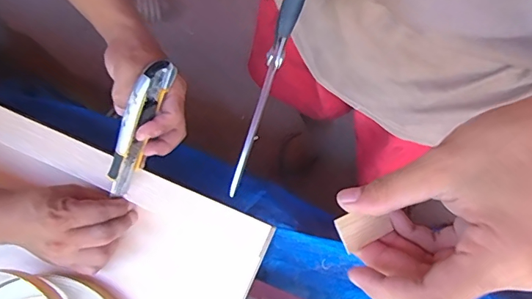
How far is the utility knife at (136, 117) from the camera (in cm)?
48.0
